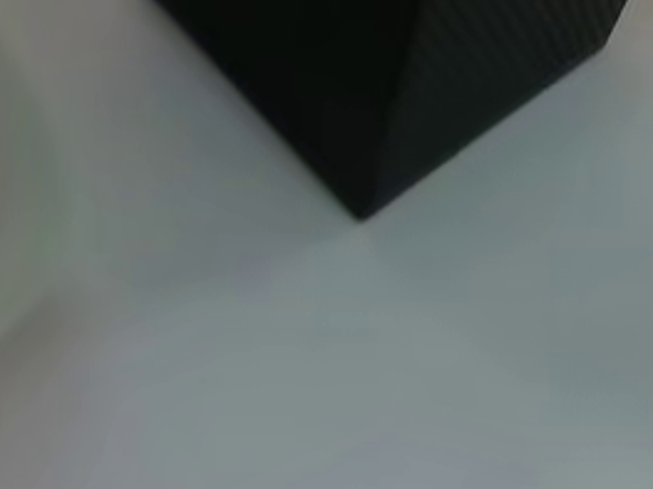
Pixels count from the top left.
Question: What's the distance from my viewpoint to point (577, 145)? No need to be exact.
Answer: Around 31 cm.

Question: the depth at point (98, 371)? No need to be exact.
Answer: Around 27 cm.

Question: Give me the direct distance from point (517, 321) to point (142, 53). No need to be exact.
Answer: 9 cm

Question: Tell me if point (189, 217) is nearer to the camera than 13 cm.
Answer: No.

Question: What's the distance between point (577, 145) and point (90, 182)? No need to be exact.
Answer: approx 10 cm

